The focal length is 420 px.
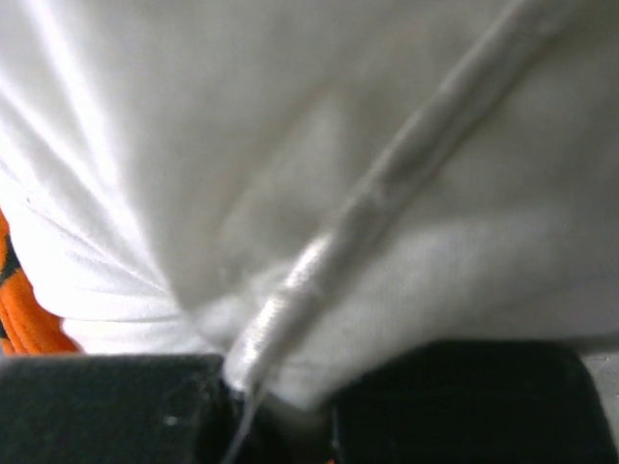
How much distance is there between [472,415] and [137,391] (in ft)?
0.08

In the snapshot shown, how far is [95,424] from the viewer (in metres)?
0.03

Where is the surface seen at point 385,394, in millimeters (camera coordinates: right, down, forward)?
(6, 12, 31)

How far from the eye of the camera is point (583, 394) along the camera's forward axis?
0.03 m

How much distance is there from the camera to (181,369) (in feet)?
0.11

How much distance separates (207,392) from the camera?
0.03 metres

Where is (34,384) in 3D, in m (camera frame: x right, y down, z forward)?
(-0.021, 0.012, 0.034)

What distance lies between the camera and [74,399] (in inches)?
1.30

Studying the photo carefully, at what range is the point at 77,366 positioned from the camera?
0.114 ft

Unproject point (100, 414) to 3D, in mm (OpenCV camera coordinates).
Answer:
(-15, 13, 32)

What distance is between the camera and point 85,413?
0.106 ft

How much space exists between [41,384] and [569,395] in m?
0.04

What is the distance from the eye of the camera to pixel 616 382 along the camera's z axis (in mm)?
223

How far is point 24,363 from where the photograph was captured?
0.04 m
